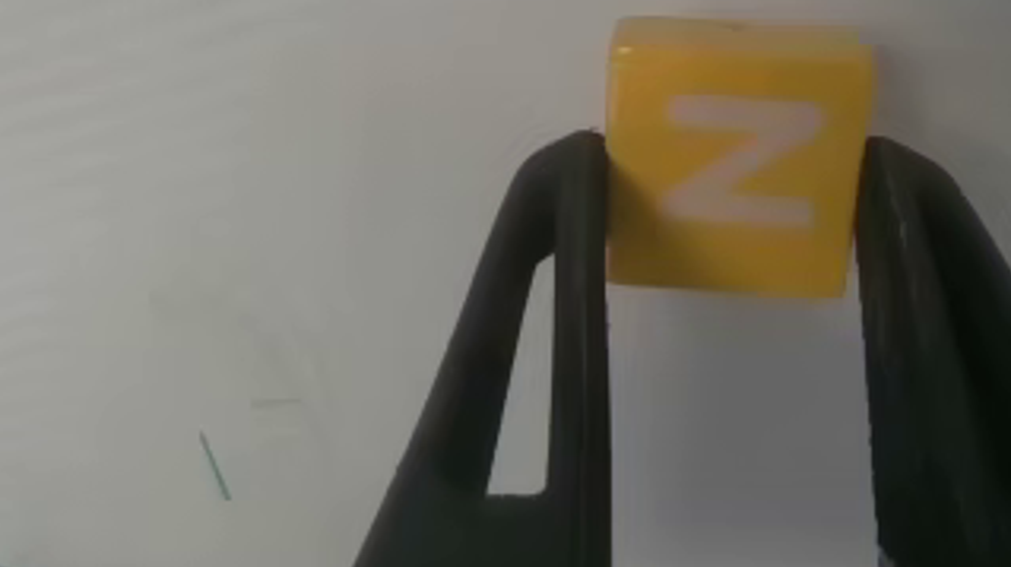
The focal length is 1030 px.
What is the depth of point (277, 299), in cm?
15.9
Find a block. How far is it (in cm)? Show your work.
Location: (736, 96)
Endpoints: (610, 149), (857, 165)
Size in the image = √((857 - 610)² + (165 - 149)²) = 248 px
Real size ≈ 3.0 cm
Distance from the camera = focal length × real size / size in the image = 1030 × 3.0 / 248 = 12.5 cm
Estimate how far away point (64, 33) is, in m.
0.14
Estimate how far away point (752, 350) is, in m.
0.16
